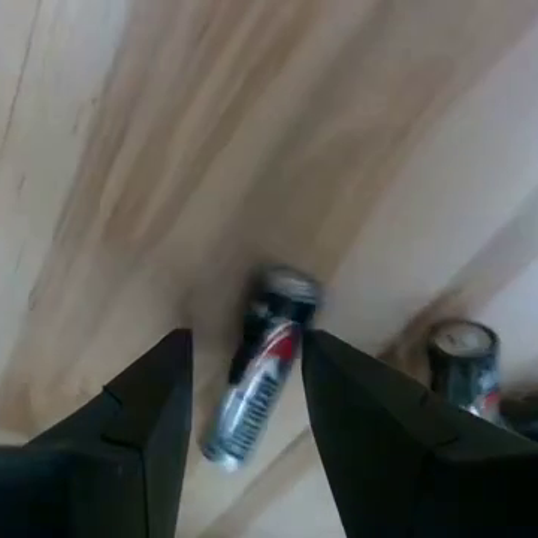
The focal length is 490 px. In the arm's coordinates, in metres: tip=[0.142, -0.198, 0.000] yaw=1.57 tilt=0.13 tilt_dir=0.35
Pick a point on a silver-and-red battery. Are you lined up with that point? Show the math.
Silver-and-red battery: pixel (283, 299)
Spot straight below the gripper: (244, 359)
Gap right in the picture ~ 0.007 m
Gap up in the picture ~ 0.016 m
Picture right, in the arm's axes = (cos(yaw), sin(yaw)) = (cos(1.57), sin(1.57)) = (0.001, 1.000)
Picture up, in the arm's axes = (-sin(yaw), cos(yaw)) = (-1.000, 0.001)
Move = gap right * picture right + gap up * picture up = 0.007 * (0.001, 1.000) + 0.016 * (-1.000, 0.001) = (-0.016, 0.007) m
New position = tip + move = (0.142, -0.198) + (-0.016, 0.007) = (0.126, -0.191) m
Distance to move = sqrt((-0.016)**2 + 0.007**2) = 0.017 m
Lined up (within 0.02 m)? 0.017 < 0.02, so yes
